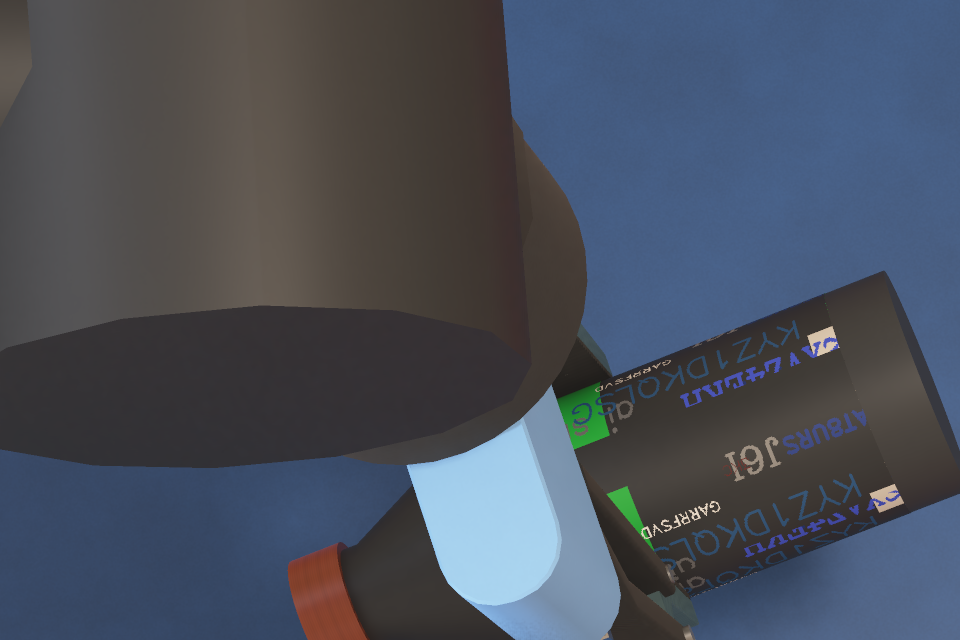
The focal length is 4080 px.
Pixel (169, 147) appears at a camera distance of 0.641m.
The bottle at (699, 464) appears at a camera distance of 0.949m.
Pixel (426, 574) appears at a camera distance of 0.966m.
Pixel (526, 279) appears at a camera distance of 0.759m.
Pixel (163, 1) appears at a camera distance of 0.648m.
